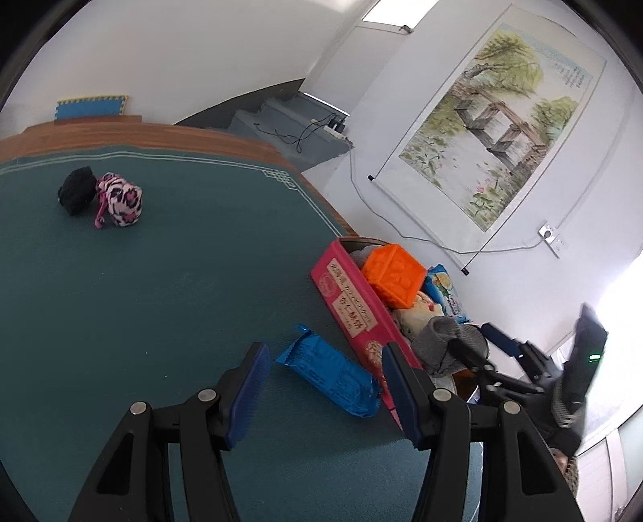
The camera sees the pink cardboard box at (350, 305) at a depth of 27.0 centimeters.
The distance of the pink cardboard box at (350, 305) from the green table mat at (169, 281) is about 18.9 centimeters.
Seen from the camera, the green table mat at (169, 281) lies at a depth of 19.9 centimeters.
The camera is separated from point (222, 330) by 20.0 centimeters.
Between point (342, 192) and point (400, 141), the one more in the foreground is point (400, 141).
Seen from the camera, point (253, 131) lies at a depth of 141.9 centimeters.
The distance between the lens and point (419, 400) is 7.3 centimeters.
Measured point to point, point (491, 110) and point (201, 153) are 134.3 centimeters apart.
